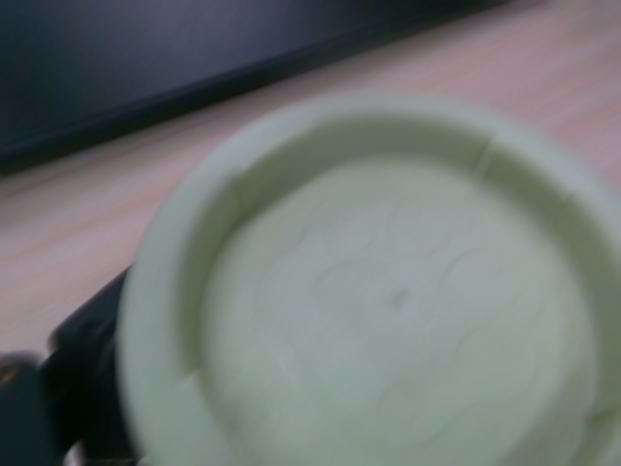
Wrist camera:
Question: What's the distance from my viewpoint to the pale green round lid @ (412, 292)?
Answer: Around 7.5 cm.

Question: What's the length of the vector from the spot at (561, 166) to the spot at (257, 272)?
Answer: Around 6.1 cm.

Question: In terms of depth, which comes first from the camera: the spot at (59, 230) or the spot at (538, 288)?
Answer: The spot at (538, 288).

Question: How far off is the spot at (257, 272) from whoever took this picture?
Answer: Around 7.8 cm.

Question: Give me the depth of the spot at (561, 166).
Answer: Around 7.8 cm.

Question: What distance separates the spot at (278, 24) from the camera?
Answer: Around 22.2 cm.

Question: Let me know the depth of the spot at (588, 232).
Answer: Around 7.3 cm.

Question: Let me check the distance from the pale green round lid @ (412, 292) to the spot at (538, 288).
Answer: Around 2.3 cm.

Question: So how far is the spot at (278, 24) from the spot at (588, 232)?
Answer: Around 19.6 cm.

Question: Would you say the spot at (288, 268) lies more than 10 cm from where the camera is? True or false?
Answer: False.

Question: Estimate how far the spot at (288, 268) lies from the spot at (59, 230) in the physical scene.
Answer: Around 12.4 cm.

